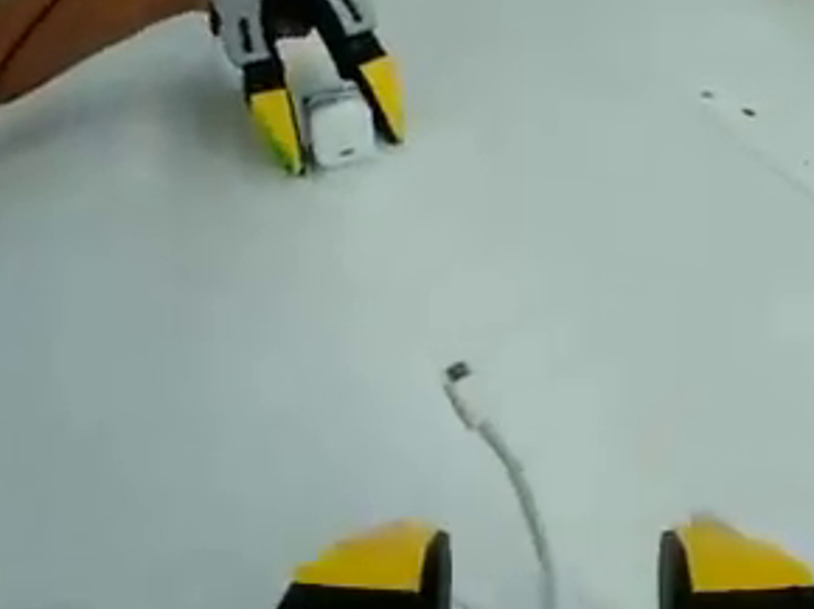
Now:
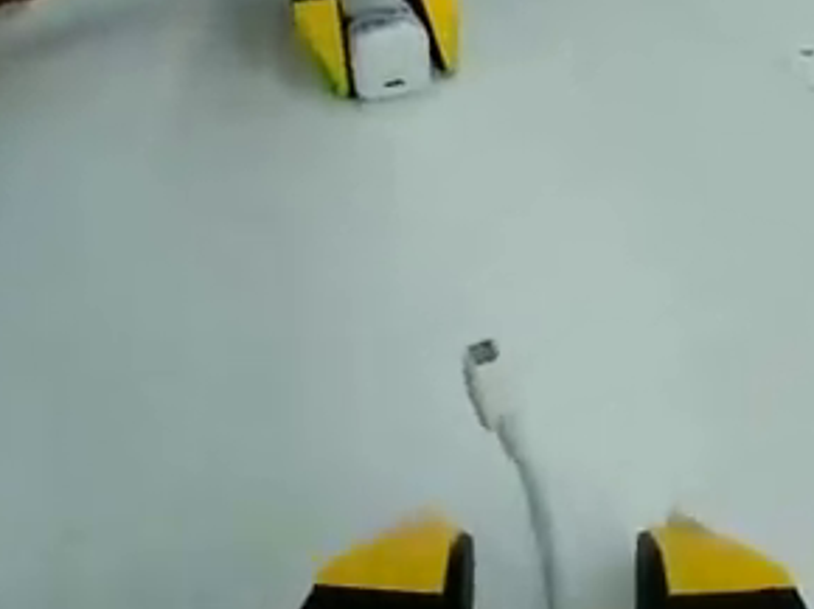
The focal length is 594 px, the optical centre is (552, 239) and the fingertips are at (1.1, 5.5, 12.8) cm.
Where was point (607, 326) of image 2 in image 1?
[559, 342]
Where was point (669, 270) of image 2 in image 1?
[606, 292]
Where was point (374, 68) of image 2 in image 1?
[326, 140]
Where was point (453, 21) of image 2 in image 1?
[396, 97]
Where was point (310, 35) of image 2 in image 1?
[266, 123]
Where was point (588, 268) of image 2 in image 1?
[536, 296]
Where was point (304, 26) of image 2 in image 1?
[261, 115]
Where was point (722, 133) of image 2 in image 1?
[642, 174]
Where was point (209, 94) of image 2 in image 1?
[174, 176]
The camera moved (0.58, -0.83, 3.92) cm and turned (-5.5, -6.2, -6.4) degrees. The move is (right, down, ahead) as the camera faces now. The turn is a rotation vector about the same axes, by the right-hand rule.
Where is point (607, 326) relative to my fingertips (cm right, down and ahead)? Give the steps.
Match in image 1: (559, 342)
Lens distortion: small
Without the rotation = (559, 342) rotated by (5.5, 6.2, 6.4) degrees = (615, 288)
Parallax in y = 288 − 326 = -38 px
Pixels from centre = 288 − 239 = 49 px
Depth = (focal length × move down − pixels from centre × move ahead) ÷ parallax = (594 × (-0.83) − 49 × 3.92) ÷ (-38) = (-493.02 − 192.08) ÷ (-38) = -685.1 ÷ (-38) = 18.0 cm
Right of the camera = (x − centre x) × depth ÷ focal length = (607 − 552) × 18.0 ÷ 594 = 1.7 cm
Down from the camera = (y − centre y) × depth ÷ focal length = (326 − 239) × 18.0 ÷ 594 = 2.6 cm
Offset = (right, down, depth) − fingertips = (1.7, 2.6, 18.0) − (1.1, 5.5, 12.8) = (0.6, -2.9, 5.2) cm
Between the fingers? no
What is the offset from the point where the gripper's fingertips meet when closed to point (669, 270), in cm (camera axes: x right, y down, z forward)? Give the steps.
Match in image 1: (606, 292)
Lens distortion: small
Without the rotation = (606, 292) rotated by (5.5, 6.2, 6.4) degrees = (668, 245)
Parallax in y = 245 − 270 = -25 px
Pixels from centre = 245 − 239 = 6 px
Depth = (focal length × move down − pixels from centre × move ahead) ÷ parallax = (594 × (-0.83) − 6 × 3.92) ÷ (-25) = (-493.02 − 23.52) ÷ (-25) = -516.54 ÷ (-25) = 20.7 cm
Right of the camera = (x − centre x) × depth ÷ focal length = (669 − 552) × 20.7 ÷ 594 = 4.1 cm
Down from the camera = (y − centre y) × depth ÷ focal length = (270 − 239) × 20.7 ÷ 594 = 1.1 cm
Offset = (right, down, depth) − fingertips = (4.1, 1.1, 20.7) − (1.1, 5.5, 12.8) = (3.0, -4.4, 7.9) cm
Between the fingers? no
